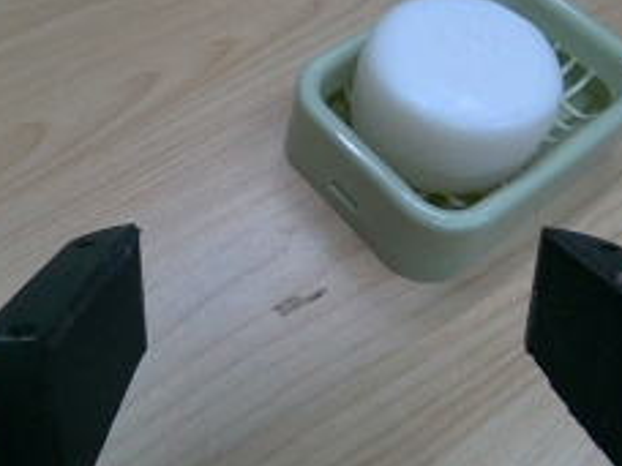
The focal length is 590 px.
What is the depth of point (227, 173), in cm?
22.0
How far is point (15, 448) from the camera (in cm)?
6.9
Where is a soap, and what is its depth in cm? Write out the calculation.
Position in the image: (454, 91)
Edge pixels: (383, 17), (527, 162)
Size in the image = √((527 − 383)² + (162 − 17)²) = 204 px
Physical size ≈ 6.6 cm
Depth = focal length × physical size ÷ size in the image = 590 × 6.6 ÷ 204 = 19.1 cm
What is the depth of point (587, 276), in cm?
8.4
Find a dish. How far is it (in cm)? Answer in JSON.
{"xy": [358, 183], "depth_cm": 19.4}
